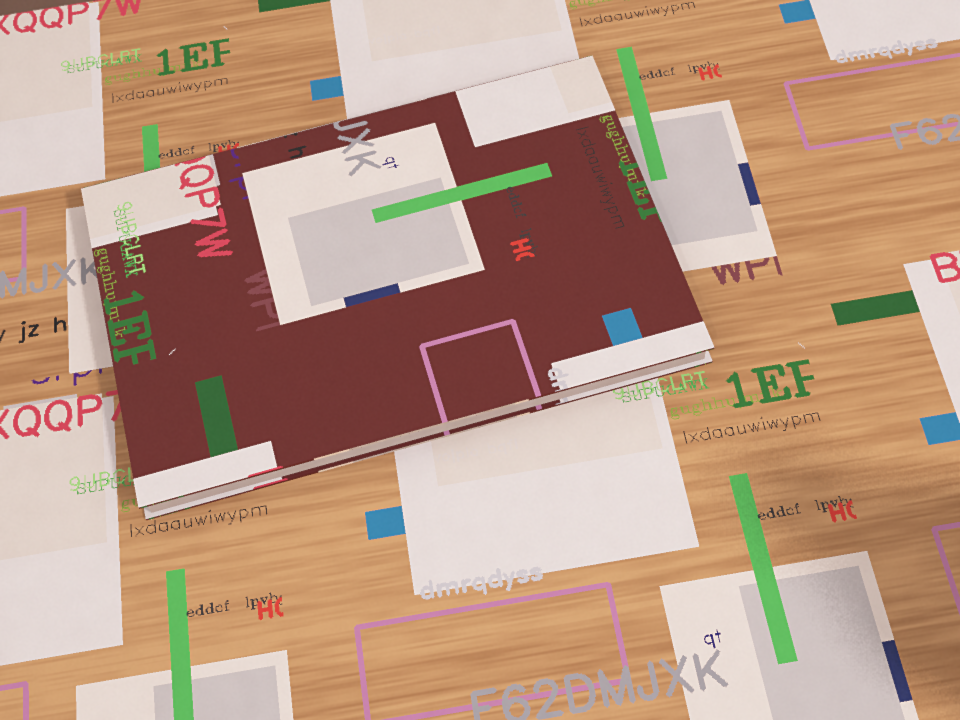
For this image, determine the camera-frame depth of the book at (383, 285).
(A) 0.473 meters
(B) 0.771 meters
(A)
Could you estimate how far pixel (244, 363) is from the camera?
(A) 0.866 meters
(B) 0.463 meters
(B)
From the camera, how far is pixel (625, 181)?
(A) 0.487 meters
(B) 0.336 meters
(A)
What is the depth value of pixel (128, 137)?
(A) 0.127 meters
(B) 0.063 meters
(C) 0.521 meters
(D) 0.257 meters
(C)
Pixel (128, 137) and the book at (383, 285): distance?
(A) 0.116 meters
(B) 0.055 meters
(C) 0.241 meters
(A)
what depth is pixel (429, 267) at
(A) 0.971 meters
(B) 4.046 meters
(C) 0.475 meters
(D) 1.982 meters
(C)
